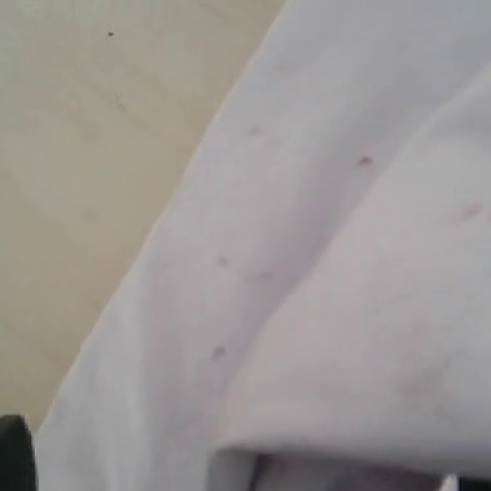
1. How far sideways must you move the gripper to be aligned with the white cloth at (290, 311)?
right by 1.3 cm
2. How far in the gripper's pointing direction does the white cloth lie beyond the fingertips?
roughly 6.7 cm
